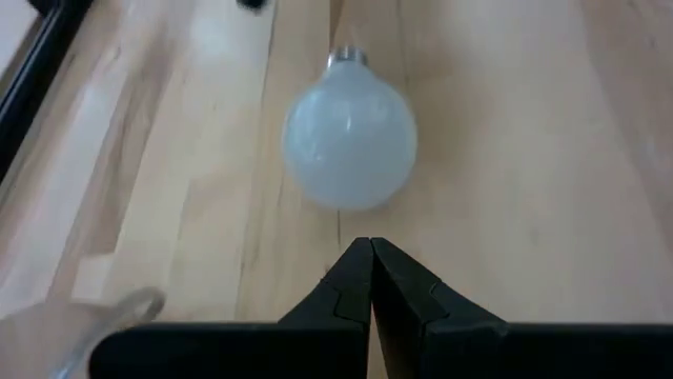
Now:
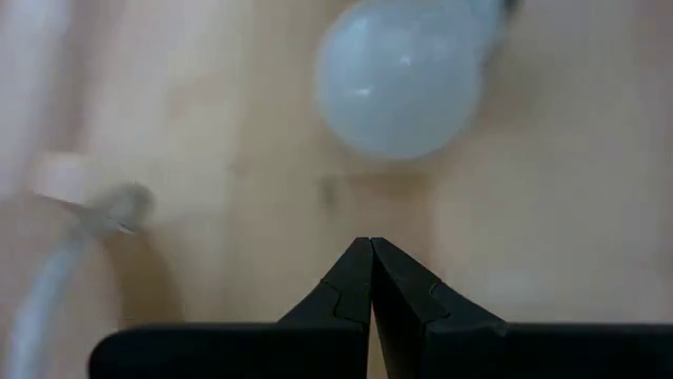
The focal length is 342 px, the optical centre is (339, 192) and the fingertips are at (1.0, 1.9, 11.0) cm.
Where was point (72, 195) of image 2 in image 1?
[103, 297]
